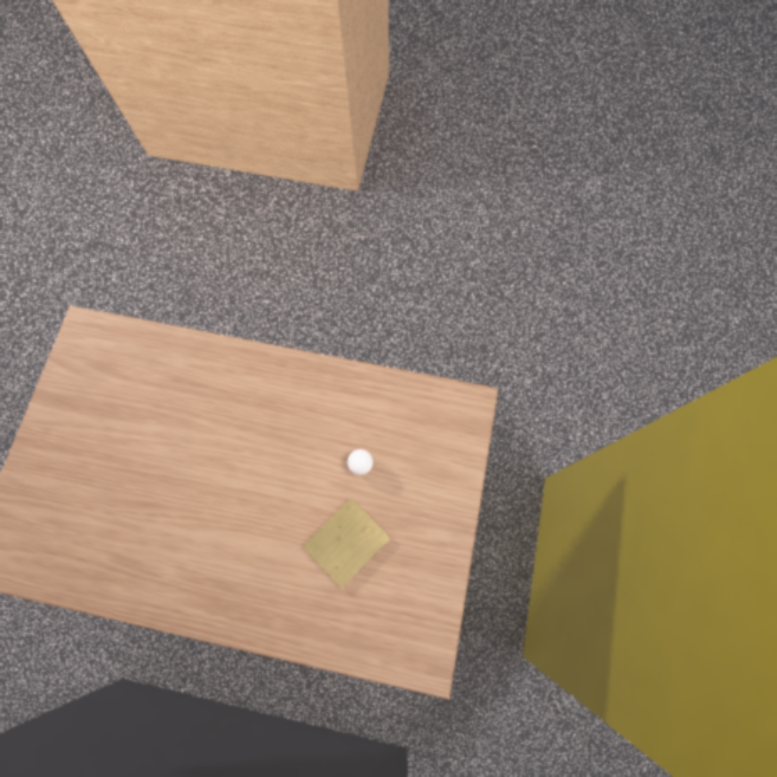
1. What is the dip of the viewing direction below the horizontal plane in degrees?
73 degrees.
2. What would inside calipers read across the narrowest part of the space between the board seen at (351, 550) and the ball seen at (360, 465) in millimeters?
41 mm.
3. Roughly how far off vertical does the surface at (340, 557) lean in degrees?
90 degrees.
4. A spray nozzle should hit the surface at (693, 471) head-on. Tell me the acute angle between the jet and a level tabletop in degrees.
0 degrees.
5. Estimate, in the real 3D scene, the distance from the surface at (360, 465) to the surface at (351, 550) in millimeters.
140 mm.
